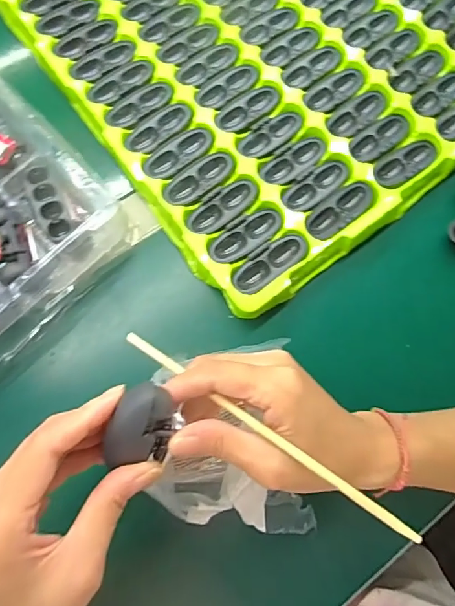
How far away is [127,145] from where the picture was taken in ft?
1.22

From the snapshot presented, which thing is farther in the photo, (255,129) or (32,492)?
(255,129)

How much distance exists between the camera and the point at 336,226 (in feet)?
1.20

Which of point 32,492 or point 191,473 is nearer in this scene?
point 32,492

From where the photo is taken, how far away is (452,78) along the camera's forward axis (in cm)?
39.0

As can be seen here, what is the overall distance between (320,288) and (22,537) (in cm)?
26.0

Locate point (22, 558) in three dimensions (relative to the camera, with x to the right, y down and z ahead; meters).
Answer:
(-0.093, 0.112, 0.222)

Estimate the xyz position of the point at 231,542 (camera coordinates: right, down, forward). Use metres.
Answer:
(0.004, 0.212, 0.447)

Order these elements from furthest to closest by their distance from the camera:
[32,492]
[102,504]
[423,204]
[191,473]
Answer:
[423,204] → [191,473] → [102,504] → [32,492]

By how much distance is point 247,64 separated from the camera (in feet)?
1.27

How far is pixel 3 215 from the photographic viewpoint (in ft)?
1.06

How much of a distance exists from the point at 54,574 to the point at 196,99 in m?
0.35

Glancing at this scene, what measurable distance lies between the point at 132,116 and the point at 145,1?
0.13 metres

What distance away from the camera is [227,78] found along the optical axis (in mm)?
385

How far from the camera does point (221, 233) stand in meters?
0.36

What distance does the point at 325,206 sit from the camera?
0.37 meters

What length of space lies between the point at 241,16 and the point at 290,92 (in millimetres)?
109

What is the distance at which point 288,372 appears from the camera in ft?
0.84

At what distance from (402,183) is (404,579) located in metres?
0.35

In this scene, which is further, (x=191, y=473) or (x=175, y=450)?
(x=191, y=473)

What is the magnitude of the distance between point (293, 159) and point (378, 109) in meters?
0.10

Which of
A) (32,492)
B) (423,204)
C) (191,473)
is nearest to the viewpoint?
(32,492)

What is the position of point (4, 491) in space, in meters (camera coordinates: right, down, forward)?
(-0.102, 0.083, 0.221)
